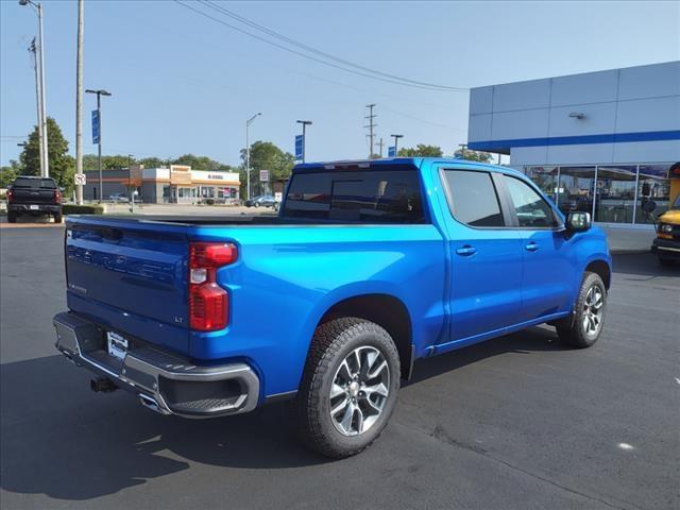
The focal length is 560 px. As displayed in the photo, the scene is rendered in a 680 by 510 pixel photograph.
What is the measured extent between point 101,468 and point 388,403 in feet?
5.89

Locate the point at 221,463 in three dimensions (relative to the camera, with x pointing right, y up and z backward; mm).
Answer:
(-723, -1274, -3387)

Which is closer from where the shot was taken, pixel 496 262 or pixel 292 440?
pixel 292 440

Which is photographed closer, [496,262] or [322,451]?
[322,451]

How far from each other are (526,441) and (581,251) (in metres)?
2.60

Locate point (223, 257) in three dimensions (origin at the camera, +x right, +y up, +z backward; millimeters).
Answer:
(-577, -13, -2754)

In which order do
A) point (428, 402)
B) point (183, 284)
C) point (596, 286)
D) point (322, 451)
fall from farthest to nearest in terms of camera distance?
point (596, 286) > point (428, 402) > point (322, 451) > point (183, 284)

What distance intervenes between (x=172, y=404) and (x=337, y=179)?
2574 mm

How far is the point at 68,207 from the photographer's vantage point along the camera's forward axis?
27.5 m

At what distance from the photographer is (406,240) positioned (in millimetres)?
3668

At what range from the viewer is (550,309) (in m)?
5.23

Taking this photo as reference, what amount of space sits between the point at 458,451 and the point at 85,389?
3.07 metres

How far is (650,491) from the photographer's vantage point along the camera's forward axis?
10.0 ft

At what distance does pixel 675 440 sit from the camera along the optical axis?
3.68 meters

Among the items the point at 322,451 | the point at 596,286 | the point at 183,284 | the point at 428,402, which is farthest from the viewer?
the point at 596,286

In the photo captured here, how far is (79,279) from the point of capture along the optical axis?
149 inches

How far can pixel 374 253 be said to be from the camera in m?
3.47

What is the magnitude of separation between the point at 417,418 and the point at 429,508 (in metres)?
1.16

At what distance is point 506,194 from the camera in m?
4.82

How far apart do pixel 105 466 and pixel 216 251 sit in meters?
1.63

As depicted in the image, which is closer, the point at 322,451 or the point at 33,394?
the point at 322,451

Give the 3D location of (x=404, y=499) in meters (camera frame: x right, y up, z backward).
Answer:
(0.34, -1.31, -2.97)

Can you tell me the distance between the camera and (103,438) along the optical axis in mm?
3717
